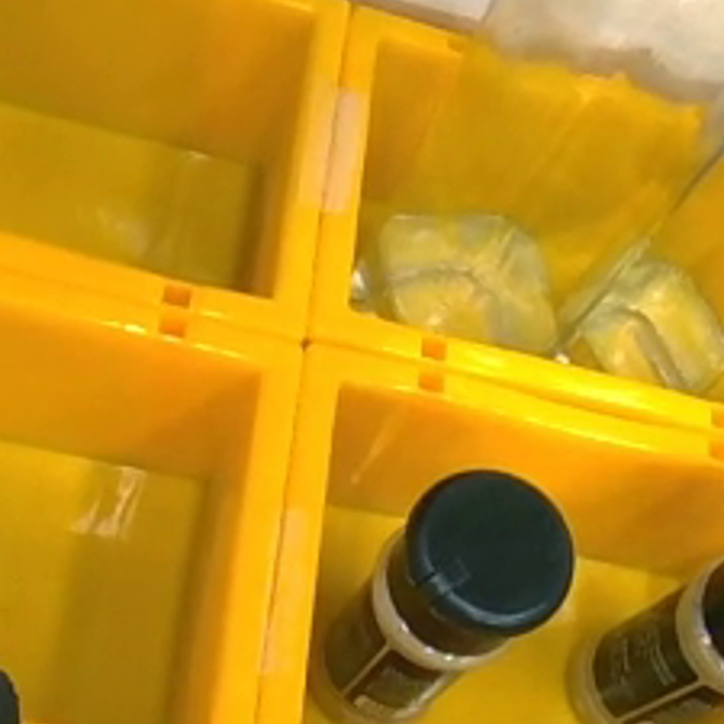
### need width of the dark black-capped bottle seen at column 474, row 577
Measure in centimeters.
3.6 cm

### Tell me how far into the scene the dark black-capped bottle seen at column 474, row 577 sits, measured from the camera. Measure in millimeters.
287 mm

